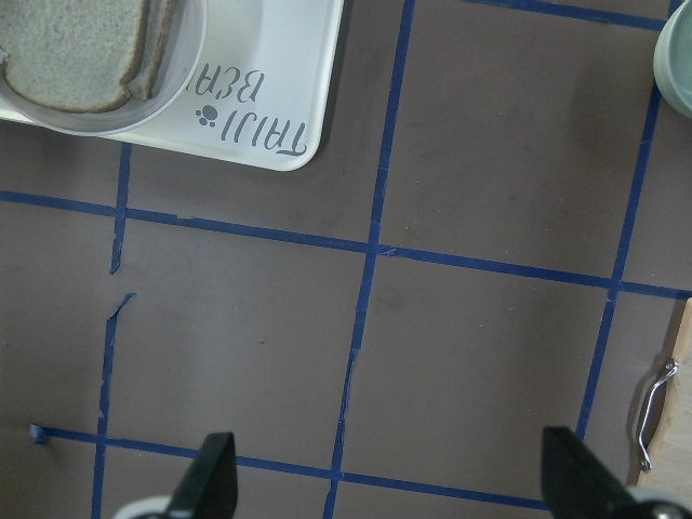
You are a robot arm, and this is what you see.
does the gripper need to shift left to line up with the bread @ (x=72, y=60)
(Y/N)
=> Y
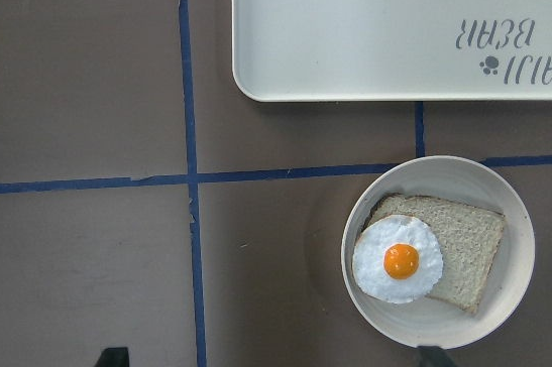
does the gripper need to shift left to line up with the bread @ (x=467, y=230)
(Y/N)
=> N
